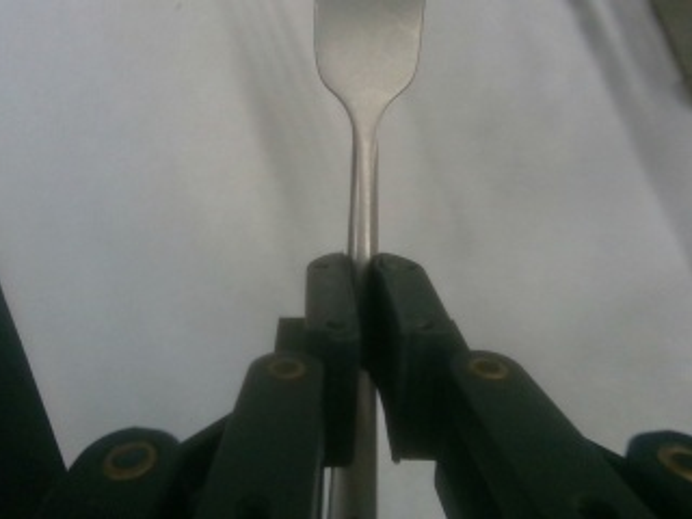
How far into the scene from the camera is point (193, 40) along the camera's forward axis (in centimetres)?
16.2

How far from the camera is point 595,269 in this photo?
164mm

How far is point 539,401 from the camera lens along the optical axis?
63 mm

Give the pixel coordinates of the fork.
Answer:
[366, 65]

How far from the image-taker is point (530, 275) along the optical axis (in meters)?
0.163

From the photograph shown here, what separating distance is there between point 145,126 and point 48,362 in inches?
3.39

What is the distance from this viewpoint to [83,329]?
0.152 metres

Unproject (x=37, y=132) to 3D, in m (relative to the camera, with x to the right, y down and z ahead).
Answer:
(-0.107, -0.044, 0.156)

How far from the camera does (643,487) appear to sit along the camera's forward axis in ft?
0.178

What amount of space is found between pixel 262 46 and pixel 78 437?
147mm

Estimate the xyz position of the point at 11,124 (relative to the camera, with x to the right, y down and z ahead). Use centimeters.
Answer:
(-11.6, -4.7, 15.6)

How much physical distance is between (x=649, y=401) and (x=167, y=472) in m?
0.166

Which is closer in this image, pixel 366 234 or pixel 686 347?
pixel 366 234

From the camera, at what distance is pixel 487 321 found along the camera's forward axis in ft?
0.528

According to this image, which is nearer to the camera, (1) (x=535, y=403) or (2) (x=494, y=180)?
(1) (x=535, y=403)

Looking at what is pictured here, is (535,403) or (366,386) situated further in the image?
(366,386)

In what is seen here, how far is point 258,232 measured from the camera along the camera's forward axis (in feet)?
0.520

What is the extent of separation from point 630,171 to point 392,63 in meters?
0.119
